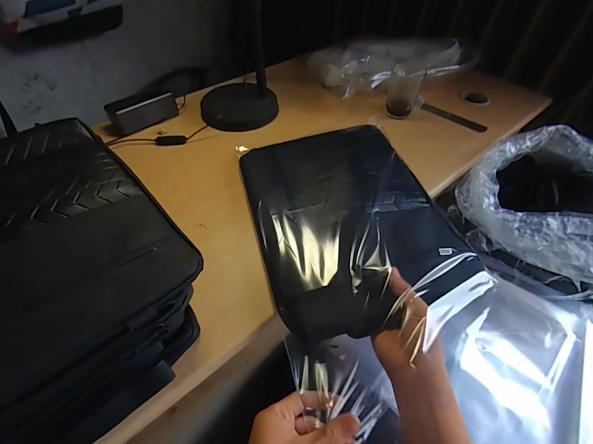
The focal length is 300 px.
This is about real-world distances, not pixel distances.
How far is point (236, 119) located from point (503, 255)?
0.57m

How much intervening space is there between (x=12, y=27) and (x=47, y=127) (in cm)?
56.6

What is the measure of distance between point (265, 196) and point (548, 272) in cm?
48.8

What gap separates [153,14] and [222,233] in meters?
1.01

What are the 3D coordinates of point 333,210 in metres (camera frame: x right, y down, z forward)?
(0.054, -0.017, 0.443)

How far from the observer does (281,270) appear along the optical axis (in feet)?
1.25

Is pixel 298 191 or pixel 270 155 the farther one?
pixel 270 155

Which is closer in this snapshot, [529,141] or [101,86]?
[529,141]

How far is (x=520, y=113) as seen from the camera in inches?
27.50

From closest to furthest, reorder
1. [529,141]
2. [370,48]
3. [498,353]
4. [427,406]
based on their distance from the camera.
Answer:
[427,406] → [498,353] → [529,141] → [370,48]

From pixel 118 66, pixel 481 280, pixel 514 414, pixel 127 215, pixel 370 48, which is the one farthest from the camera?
pixel 118 66

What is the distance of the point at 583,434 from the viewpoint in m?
0.41

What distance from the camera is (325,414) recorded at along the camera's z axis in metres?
0.29

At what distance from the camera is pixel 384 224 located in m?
0.41

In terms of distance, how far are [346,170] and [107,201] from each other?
346mm

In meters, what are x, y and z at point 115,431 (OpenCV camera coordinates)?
(-0.178, 0.206, 0.298)

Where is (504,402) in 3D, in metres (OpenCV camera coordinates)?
(0.301, 0.262, 0.438)

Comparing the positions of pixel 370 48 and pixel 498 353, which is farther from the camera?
pixel 370 48

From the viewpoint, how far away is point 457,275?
1.216 ft

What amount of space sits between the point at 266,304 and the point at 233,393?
272 mm

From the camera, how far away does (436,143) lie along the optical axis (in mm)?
618

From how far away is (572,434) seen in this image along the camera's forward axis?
408 millimetres

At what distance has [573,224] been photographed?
0.48 metres
